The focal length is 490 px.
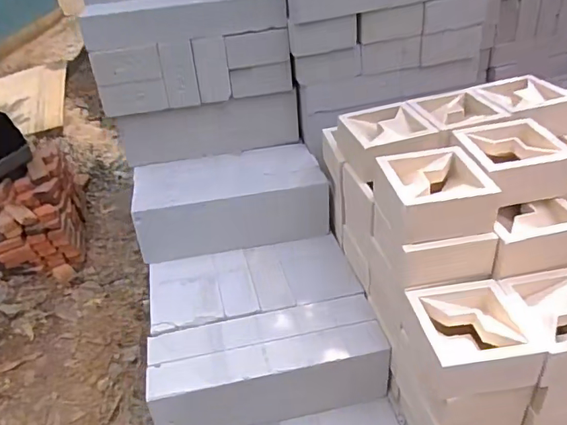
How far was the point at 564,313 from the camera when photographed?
0.898 metres

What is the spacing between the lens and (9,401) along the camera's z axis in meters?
1.604

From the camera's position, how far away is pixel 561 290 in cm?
94.8

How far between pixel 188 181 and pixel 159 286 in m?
0.304

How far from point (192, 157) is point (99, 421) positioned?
0.902 metres

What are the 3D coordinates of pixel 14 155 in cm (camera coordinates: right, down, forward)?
(-112.7, -24.1, 201.6)

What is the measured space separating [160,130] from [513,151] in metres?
0.942

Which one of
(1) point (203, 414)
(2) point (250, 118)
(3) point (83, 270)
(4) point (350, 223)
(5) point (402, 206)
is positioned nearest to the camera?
(5) point (402, 206)

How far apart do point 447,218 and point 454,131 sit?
275 millimetres

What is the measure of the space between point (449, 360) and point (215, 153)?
0.941 m

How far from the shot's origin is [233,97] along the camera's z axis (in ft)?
4.624

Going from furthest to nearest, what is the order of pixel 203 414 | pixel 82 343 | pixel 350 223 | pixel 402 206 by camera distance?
pixel 82 343
pixel 350 223
pixel 203 414
pixel 402 206

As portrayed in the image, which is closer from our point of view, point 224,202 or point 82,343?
point 224,202

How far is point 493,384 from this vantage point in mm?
916

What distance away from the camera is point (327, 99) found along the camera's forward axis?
57.01 inches

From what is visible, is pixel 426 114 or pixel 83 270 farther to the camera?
pixel 83 270

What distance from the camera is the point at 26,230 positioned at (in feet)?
6.478

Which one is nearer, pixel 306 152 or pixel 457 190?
pixel 457 190

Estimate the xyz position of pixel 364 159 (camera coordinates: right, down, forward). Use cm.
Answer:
(18.1, -11.9, 109.7)

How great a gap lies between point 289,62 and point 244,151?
0.973 feet

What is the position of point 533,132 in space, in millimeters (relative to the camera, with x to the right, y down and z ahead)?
(539, -173, 1062)

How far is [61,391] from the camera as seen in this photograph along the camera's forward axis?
1635 millimetres

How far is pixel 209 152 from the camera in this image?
1514mm
